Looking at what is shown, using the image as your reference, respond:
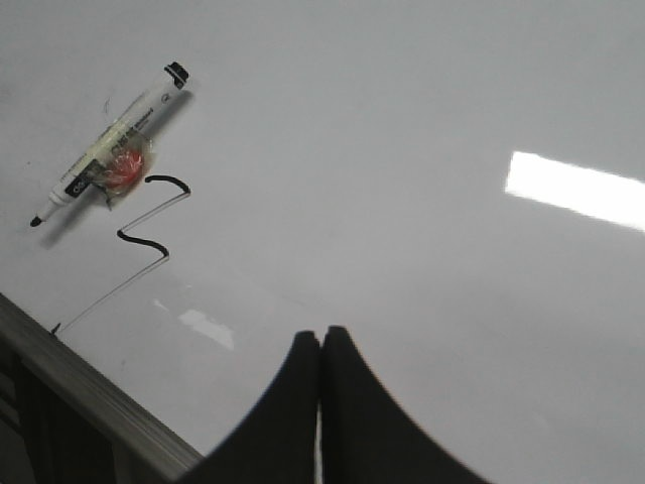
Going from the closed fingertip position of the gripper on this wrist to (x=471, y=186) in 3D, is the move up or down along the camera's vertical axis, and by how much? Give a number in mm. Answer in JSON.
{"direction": "up", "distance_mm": 55}

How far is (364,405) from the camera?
80mm

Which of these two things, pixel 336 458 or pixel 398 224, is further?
pixel 398 224

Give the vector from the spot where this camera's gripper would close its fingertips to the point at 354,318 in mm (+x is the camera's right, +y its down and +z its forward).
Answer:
(13, 12, 134)

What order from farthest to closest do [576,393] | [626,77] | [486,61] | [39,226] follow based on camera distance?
1. [39,226]
2. [486,61]
3. [626,77]
4. [576,393]

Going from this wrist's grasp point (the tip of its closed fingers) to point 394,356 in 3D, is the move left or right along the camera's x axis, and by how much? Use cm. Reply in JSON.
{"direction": "right", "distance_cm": 3.2}

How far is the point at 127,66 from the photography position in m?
0.374

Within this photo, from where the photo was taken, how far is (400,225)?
258 millimetres

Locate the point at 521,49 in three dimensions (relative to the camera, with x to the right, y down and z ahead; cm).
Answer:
(10.4, -9.7, 26.6)

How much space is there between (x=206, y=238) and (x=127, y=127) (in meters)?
0.093

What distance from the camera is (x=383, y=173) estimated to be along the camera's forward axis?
27.2 centimetres

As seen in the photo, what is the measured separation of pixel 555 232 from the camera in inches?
9.08

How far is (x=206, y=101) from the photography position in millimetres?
336

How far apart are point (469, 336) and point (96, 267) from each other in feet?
0.765

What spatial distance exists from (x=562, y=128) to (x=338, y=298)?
0.141m

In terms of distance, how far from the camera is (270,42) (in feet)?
1.088

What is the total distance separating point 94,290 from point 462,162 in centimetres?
23.5

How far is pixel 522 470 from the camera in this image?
0.678ft

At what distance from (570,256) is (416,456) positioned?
7.38 inches

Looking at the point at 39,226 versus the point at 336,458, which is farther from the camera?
the point at 39,226

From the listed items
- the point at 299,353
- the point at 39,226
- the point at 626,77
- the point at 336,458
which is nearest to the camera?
the point at 336,458

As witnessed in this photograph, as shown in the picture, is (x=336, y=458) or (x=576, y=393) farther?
(x=576, y=393)

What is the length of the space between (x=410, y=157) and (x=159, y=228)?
16.2 centimetres

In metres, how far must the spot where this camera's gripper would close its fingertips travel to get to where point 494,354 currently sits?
0.132

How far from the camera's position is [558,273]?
0.225 metres

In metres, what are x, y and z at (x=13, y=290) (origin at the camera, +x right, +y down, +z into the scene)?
(-0.208, 0.039, 0.331)

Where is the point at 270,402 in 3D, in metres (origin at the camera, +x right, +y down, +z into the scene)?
(-0.009, 0.028, 0.081)
